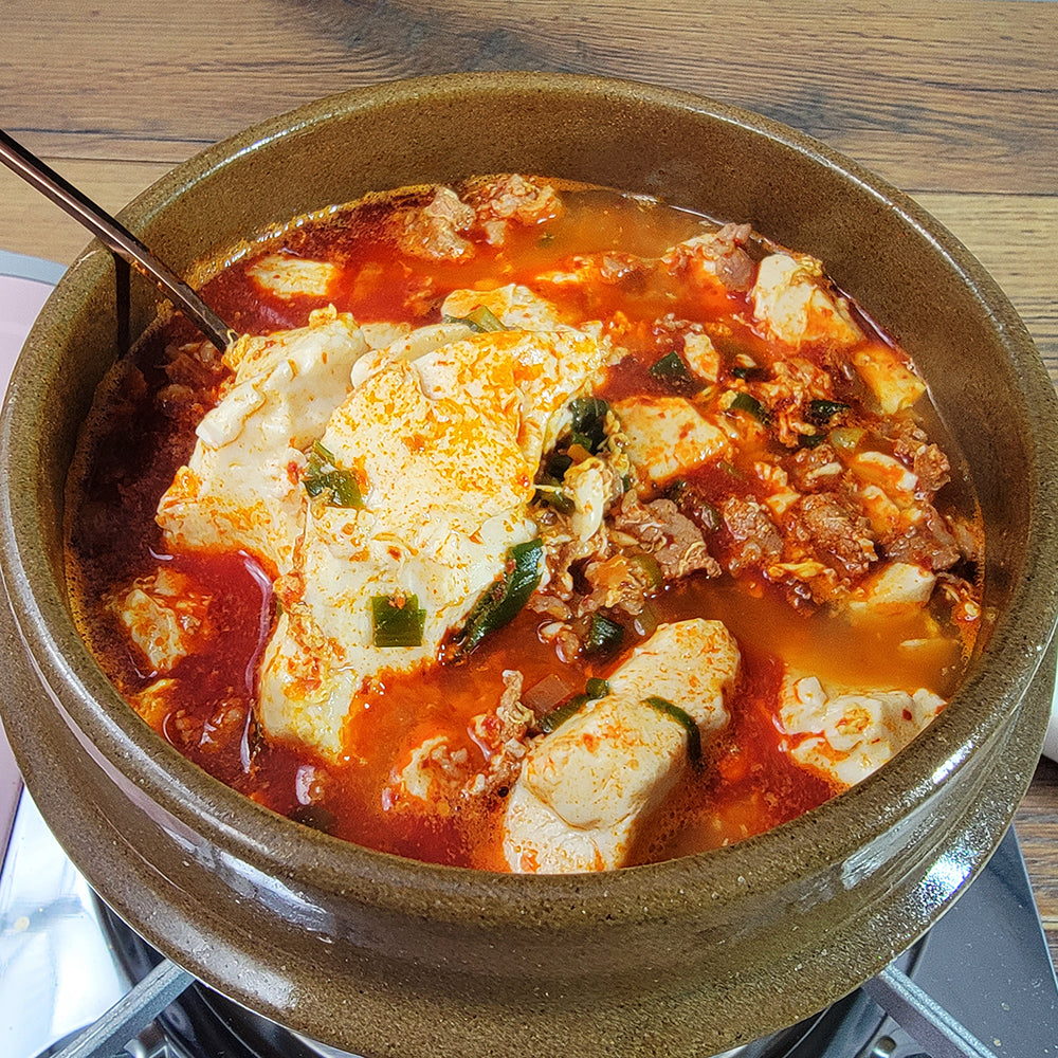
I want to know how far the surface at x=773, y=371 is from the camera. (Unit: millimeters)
Around 392 millimeters.
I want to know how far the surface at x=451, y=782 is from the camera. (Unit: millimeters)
Around 327 millimeters.
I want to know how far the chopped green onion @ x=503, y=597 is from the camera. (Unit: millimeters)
Around 343 millimeters.
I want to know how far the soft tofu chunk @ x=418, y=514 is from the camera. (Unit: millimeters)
Around 337 millimeters.
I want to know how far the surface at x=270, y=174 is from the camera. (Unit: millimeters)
Around 399 millimeters.
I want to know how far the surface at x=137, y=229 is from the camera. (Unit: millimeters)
Around 373 millimeters.
